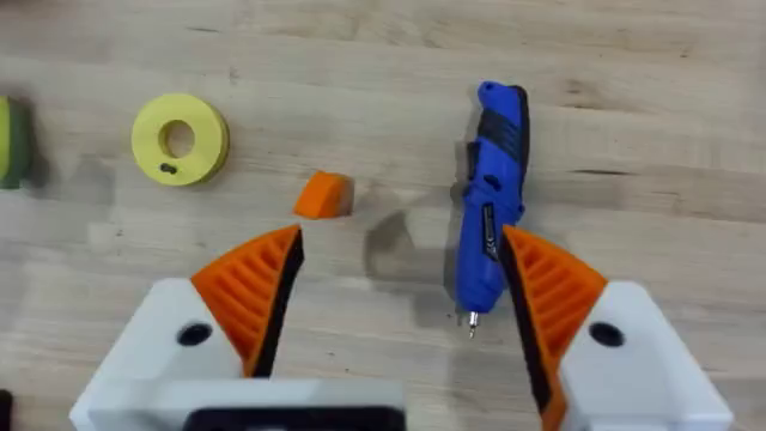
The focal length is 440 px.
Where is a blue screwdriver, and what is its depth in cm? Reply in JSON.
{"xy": [498, 150], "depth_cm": 37.4}
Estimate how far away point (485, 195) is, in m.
0.372
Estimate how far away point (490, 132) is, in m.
0.377
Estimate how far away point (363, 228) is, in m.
0.418
